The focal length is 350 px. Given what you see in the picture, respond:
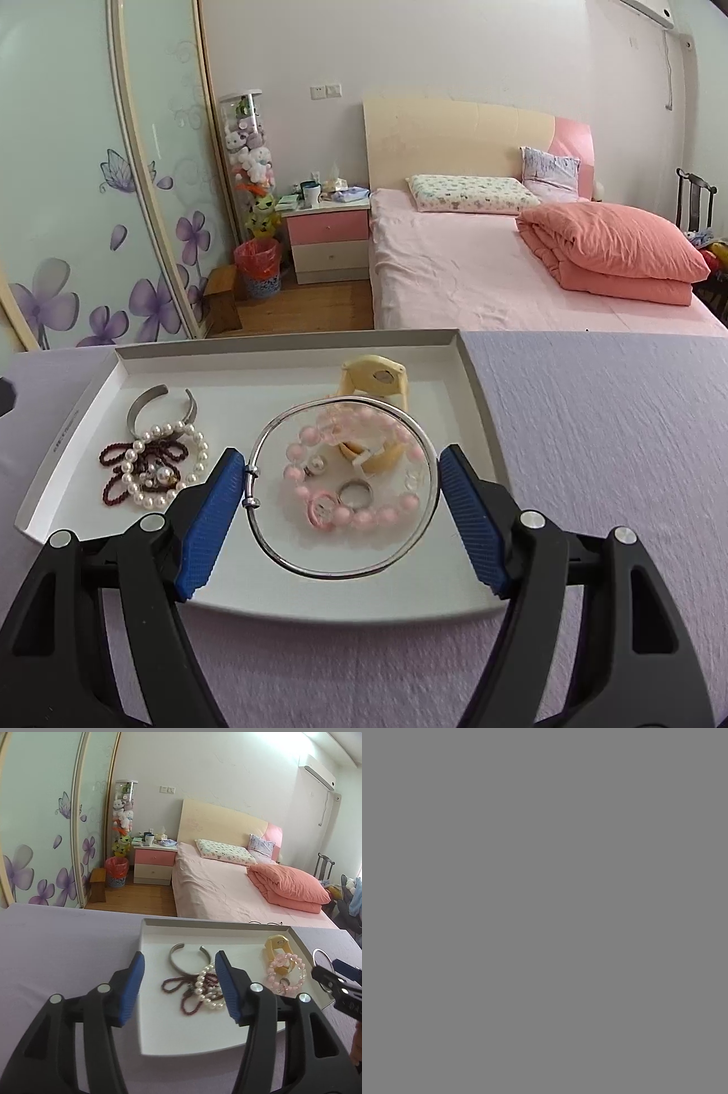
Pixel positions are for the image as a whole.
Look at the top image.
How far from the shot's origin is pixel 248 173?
164.2cm

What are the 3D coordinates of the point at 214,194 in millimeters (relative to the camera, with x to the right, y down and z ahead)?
(-862, -995, 1702)

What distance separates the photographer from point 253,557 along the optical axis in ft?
0.559

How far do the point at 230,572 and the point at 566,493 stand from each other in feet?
0.704

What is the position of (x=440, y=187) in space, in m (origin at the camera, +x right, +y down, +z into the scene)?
(0.393, -0.890, 1.553)

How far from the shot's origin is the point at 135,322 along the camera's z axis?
3.690 feet

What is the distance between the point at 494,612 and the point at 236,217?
2350 millimetres

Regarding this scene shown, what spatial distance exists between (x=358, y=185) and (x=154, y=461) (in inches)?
80.30

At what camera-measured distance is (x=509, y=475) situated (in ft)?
0.554

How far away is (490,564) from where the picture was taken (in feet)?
0.229

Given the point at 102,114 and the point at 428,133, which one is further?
the point at 428,133

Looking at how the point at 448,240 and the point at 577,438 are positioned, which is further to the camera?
the point at 448,240

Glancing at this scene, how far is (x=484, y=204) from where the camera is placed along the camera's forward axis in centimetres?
147.9

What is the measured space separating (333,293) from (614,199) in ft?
7.087

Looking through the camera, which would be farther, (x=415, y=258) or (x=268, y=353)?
(x=415, y=258)

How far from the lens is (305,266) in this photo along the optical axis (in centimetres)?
188.4

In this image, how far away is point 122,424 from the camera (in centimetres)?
24.8
